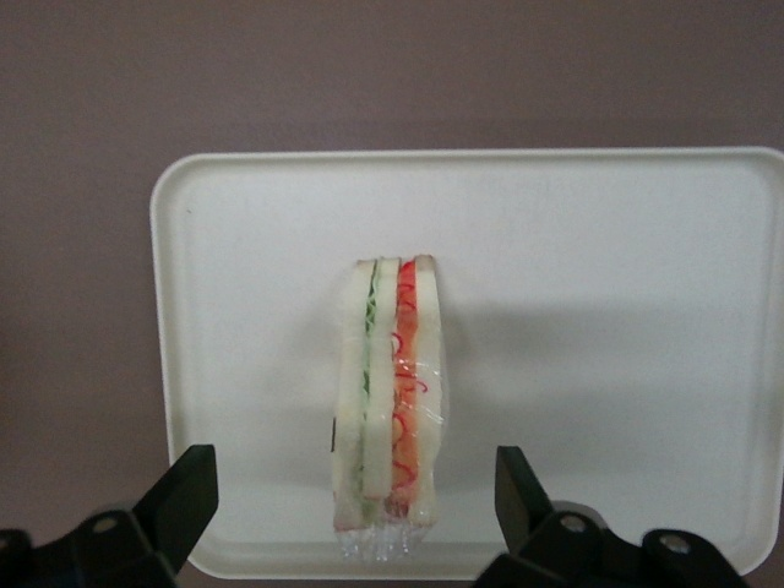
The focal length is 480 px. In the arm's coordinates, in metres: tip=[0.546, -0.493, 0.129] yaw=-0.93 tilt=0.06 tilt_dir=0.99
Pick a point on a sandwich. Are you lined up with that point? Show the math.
Sandwich: pixel (388, 404)
Spot straight below the gripper: (368, 410)
Offset right in the picture: about 0.009 m
Offset up in the picture: about 0.001 m
Picture right, in the arm's axes = (cos(yaw), sin(yaw)) = (cos(-0.93), sin(-0.93)) = (0.598, -0.802)
Picture up, in the arm's axes = (-sin(yaw), cos(yaw)) = (0.802, 0.598)
Move = offset right * picture right + offset up * picture up = 0.009 * (0.598, -0.802) + 0.001 * (0.802, 0.598) = (0.006, -0.007) m
New position = tip + move = (0.546, -0.493) + (0.006, -0.007) = (0.552, -0.500) m
Length of the move = sqrt(0.006^2 + (-0.007)^2) = 0.009 m
Lined up (within 0.02 m)? 0.009 < 0.02, so yes
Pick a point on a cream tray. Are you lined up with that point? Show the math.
Cream tray: pixel (588, 319)
Spot straight below the gripper: (368, 410)
Offset right in the picture: about 0.126 m
Offset up in the picture: about 0.027 m
Picture right, in the arm's axes = (cos(yaw), sin(yaw)) = (cos(-0.93), sin(-0.93)) = (0.598, -0.802)
Picture up, in the arm's axes = (-sin(yaw), cos(yaw)) = (0.802, 0.598)
Move = offset right * picture right + offset up * picture up = 0.126 * (0.598, -0.802) + 0.027 * (0.802, 0.598) = (0.097, -0.085) m
New position = tip + move = (0.546, -0.493) + (0.097, -0.085) = (0.643, -0.578) m
Length of the move = sqrt(0.097^2 + (-0.085)^2) = 0.129 m
Lined up (within 0.02 m)? 0.129 >= 0.02, so no
